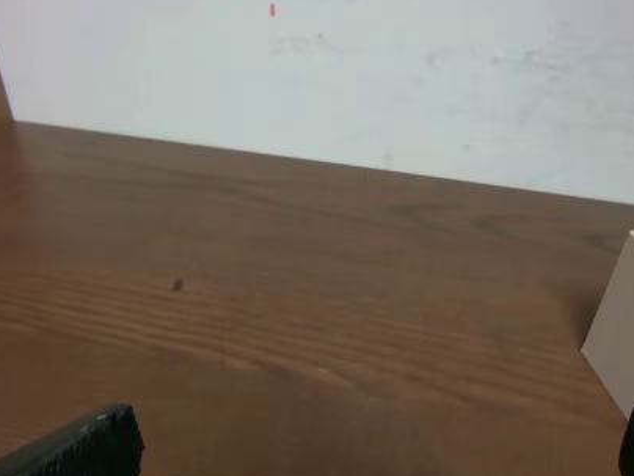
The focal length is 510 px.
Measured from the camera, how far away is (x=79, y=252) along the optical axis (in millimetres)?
456

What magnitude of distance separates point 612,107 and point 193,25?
468 mm

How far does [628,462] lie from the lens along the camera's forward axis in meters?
0.089

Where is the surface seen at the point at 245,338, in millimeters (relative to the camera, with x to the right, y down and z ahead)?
(-49, 71, 364)

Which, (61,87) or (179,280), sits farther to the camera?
(61,87)

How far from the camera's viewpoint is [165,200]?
0.539 metres

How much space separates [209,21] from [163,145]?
16.4cm

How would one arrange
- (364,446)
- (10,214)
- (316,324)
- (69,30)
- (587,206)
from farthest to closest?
1. (69,30)
2. (587,206)
3. (10,214)
4. (316,324)
5. (364,446)

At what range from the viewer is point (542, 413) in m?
0.305

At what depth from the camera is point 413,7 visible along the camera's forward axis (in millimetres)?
521

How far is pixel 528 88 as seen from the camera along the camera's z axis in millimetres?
532

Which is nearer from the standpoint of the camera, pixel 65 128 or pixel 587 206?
pixel 587 206

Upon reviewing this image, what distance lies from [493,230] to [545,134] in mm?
141

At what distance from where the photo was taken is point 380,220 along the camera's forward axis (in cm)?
51.6

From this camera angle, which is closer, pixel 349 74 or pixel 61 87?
pixel 349 74

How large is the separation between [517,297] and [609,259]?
5.03 inches

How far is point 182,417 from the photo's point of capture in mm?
307

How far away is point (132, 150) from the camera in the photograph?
650 millimetres

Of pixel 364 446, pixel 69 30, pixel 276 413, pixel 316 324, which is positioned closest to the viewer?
pixel 364 446

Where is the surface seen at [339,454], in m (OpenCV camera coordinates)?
(0.013, 0.122, 0.283)

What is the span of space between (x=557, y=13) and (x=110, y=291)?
485 millimetres

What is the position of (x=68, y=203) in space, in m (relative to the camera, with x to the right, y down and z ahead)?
(-0.243, -0.033, 0.531)

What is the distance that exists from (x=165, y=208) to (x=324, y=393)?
0.286 m
